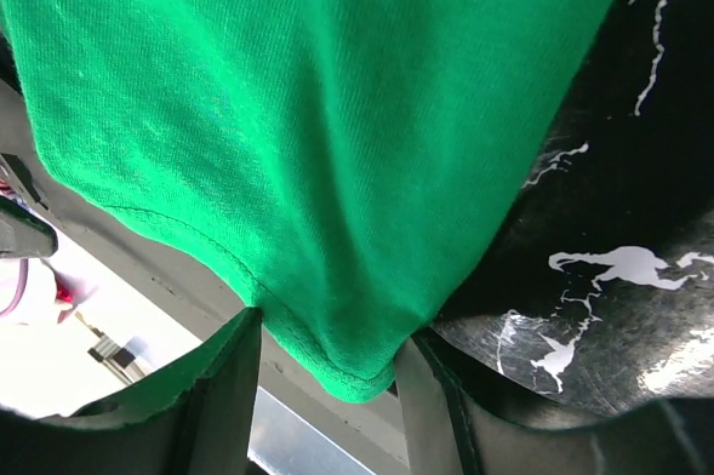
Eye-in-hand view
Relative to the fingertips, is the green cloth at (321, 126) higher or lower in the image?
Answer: higher
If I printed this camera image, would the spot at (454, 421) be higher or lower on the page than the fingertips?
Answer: lower
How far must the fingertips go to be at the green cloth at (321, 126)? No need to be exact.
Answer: 3 in
